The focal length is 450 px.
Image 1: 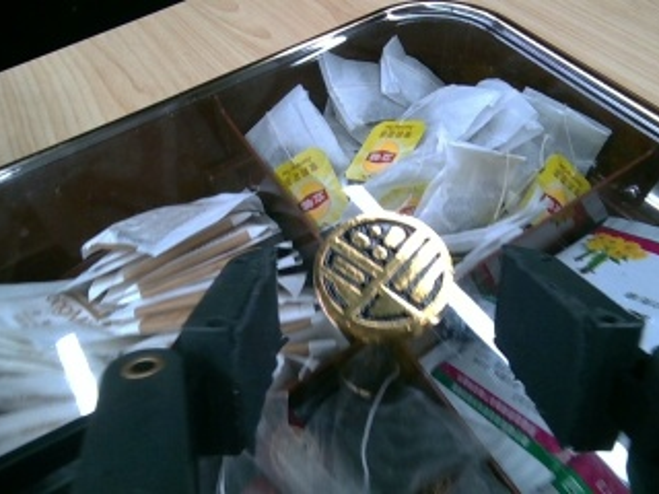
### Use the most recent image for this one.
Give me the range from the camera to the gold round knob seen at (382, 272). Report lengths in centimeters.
The camera is 10.5 centimeters from the gold round knob seen at (382, 272).

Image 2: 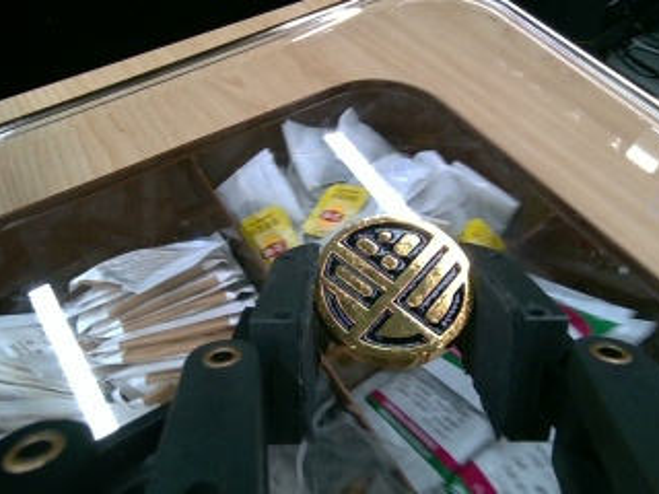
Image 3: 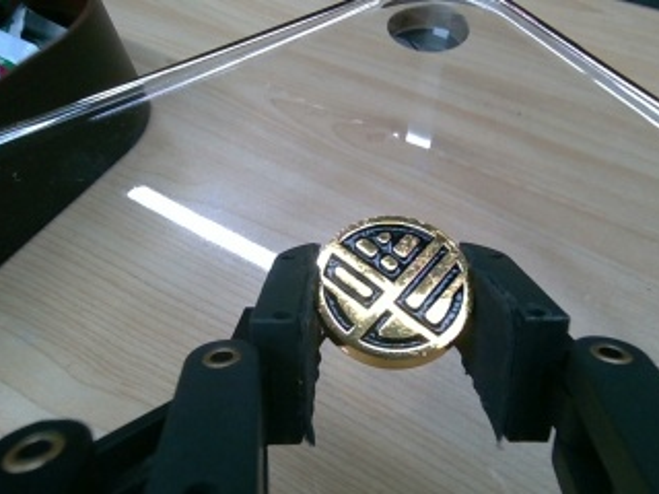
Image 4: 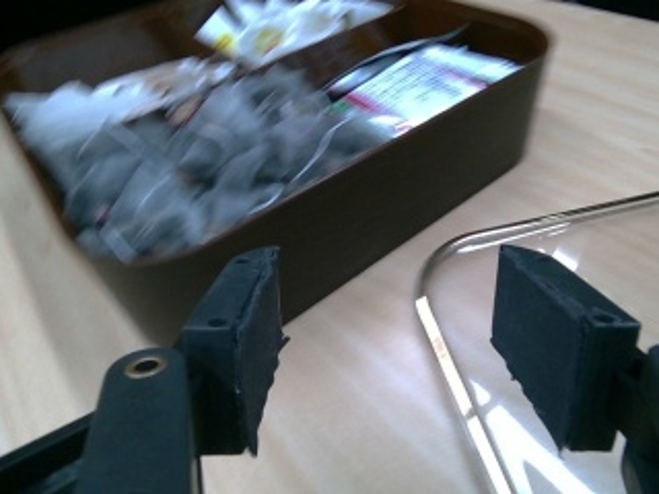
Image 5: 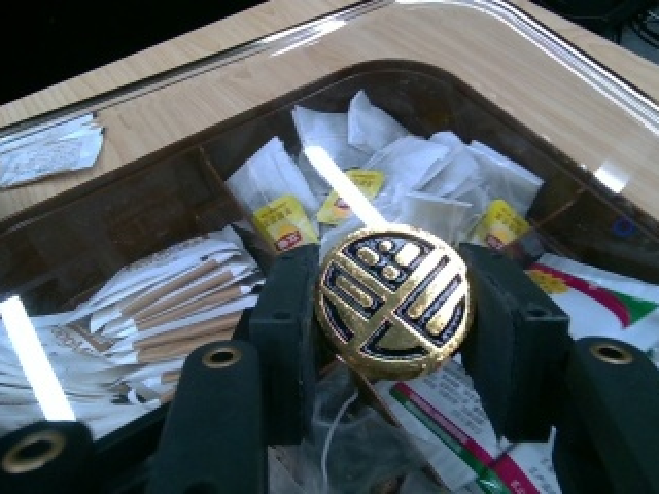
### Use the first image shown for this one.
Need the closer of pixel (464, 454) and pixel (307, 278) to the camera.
Pixel (464, 454), by the look of it.

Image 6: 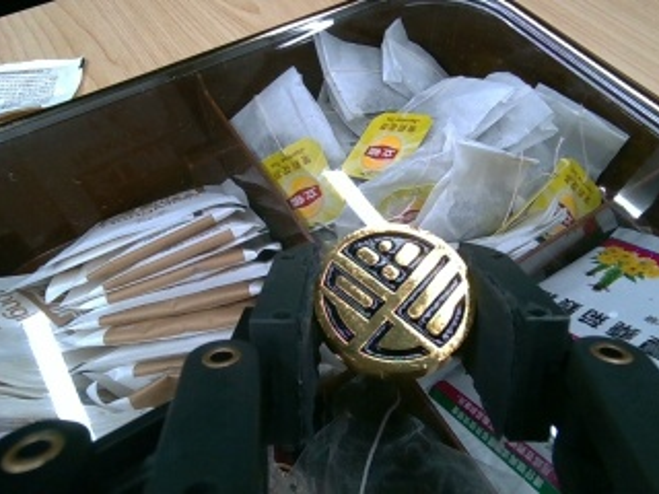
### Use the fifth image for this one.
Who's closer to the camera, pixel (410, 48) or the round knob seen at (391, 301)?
The round knob seen at (391, 301), I think.

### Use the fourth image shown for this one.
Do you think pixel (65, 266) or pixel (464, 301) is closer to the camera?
Pixel (464, 301) is closer to the camera.

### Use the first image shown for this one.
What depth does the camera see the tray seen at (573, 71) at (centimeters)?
Maybe 17.3 centimeters.

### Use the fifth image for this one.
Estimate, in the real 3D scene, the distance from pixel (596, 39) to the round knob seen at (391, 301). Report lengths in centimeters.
Looks like 37.2 centimeters.

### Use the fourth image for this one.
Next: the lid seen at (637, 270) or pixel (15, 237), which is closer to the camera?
the lid seen at (637, 270)

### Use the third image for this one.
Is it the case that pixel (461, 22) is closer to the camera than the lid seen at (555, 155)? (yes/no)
No.

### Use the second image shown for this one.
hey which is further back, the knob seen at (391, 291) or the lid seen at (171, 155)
The lid, by depth.

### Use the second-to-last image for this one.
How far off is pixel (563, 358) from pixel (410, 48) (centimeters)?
Roughly 33.3 centimeters.

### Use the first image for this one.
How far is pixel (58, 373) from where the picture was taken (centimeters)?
Maybe 12.9 centimeters.

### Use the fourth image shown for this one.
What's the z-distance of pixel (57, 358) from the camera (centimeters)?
Pixel (57, 358) sits about 19.9 centimeters away.

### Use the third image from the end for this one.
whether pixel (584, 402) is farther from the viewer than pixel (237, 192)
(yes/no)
No.

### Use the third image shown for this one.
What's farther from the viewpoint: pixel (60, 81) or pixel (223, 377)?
It would be pixel (60, 81).

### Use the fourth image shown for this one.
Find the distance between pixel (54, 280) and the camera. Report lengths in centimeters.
Maybe 23.1 centimeters.

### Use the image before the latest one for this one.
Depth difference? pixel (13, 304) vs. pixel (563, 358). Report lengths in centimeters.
About 13.0 centimeters further away.

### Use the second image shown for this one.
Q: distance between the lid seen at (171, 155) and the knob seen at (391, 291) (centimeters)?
16.5 centimeters

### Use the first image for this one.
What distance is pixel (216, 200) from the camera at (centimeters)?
Approximately 18.2 centimeters.

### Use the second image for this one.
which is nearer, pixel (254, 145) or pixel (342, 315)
Pretty sure it's pixel (342, 315).

